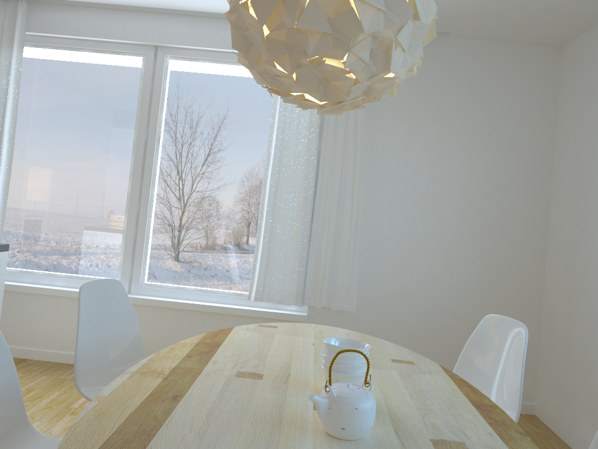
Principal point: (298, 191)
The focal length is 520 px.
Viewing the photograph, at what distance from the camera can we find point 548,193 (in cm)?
380

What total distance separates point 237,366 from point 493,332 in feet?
4.15

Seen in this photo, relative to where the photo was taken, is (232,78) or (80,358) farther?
(232,78)

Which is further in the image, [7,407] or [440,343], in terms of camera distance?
[440,343]

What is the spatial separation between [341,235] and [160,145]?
1563 millimetres

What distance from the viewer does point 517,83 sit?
12.6ft

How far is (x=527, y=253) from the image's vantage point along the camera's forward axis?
3791 mm

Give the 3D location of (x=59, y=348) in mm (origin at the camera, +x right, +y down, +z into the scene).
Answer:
(-1789, 1172, 3866)

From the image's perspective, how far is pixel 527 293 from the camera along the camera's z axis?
3778mm

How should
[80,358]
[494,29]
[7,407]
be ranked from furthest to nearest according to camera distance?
1. [494,29]
2. [80,358]
3. [7,407]

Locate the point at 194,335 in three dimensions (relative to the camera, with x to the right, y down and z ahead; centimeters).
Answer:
(-78, 106, 384)

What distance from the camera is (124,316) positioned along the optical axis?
2374 millimetres

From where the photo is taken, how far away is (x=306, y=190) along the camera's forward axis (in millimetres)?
3770

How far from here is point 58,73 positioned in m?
4.06

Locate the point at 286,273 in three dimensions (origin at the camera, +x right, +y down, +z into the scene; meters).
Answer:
(-0.09, 0.59, 3.73)

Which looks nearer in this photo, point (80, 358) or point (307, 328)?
point (80, 358)

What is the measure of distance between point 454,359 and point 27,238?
3362 millimetres

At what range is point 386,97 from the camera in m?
3.88

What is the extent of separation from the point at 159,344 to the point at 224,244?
34.5 inches

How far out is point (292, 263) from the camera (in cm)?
372

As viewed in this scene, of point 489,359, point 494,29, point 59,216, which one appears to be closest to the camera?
point 489,359

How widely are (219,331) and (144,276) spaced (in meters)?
1.89

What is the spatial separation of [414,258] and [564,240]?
1.01m
